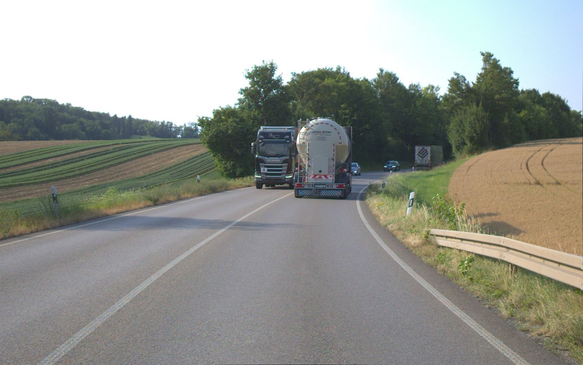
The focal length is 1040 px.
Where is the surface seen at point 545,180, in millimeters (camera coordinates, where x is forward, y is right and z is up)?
(79539, 19564, -105)

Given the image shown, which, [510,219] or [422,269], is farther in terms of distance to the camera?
[510,219]

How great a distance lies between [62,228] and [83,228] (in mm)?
507

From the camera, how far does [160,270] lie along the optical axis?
50.1ft

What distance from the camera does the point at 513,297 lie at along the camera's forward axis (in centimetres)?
1277

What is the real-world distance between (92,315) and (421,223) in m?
16.1

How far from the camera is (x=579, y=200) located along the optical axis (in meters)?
63.5

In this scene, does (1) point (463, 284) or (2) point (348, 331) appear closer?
(2) point (348, 331)

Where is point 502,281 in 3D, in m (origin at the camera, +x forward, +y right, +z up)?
(13.80, 2.82, -1.35)

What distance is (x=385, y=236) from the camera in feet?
76.5

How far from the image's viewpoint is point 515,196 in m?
66.9

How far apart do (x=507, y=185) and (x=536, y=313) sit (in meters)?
64.8

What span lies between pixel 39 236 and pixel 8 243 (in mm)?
2136

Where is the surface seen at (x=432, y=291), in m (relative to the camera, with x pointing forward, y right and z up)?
(13.22, 1.82, -1.42)

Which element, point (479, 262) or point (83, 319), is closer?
point (83, 319)

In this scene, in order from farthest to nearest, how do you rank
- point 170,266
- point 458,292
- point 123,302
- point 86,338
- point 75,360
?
point 170,266, point 458,292, point 123,302, point 86,338, point 75,360

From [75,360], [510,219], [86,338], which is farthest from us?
[510,219]

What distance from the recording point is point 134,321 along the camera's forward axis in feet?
33.6

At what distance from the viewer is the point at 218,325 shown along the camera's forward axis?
33.0 ft

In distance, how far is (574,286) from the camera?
1108 centimetres

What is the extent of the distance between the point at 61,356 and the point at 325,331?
259 cm

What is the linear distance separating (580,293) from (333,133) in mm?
37754

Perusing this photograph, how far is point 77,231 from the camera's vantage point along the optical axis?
23.8m
